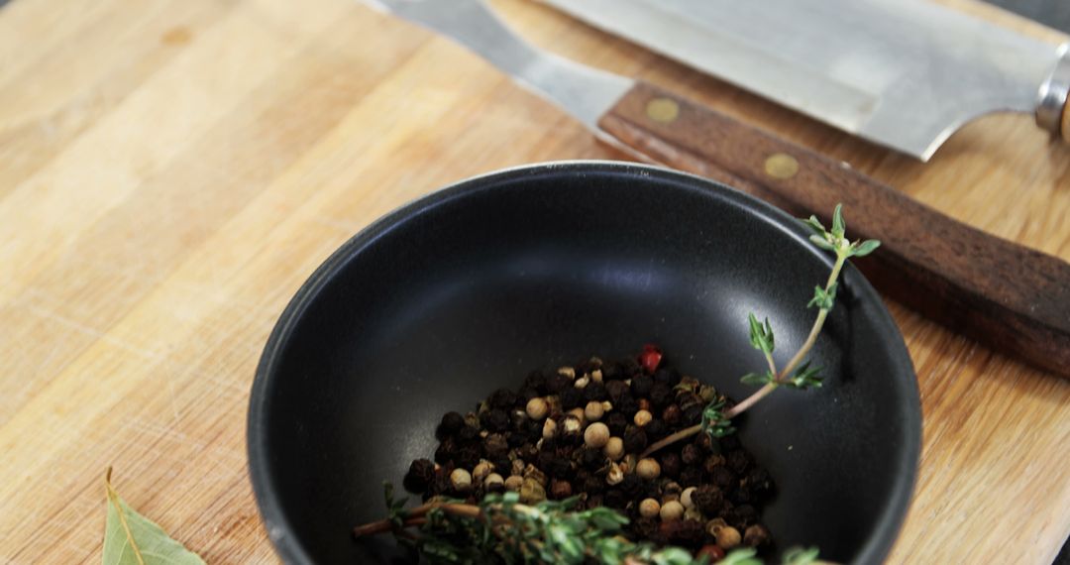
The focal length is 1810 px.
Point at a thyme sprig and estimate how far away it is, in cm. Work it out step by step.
Pixel: (766, 339)
Edges: (649, 455), (854, 241)
Size in the image = √((854 - 649)² + (455 - 241)²) = 296 px
Actual size ≈ 6.2 cm
Distance = focal length · actual size / size in the image = 1810 · 6.2 / 296 = 37.9 cm
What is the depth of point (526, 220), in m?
0.42
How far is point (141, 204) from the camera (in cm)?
48.0
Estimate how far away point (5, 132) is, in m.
0.50
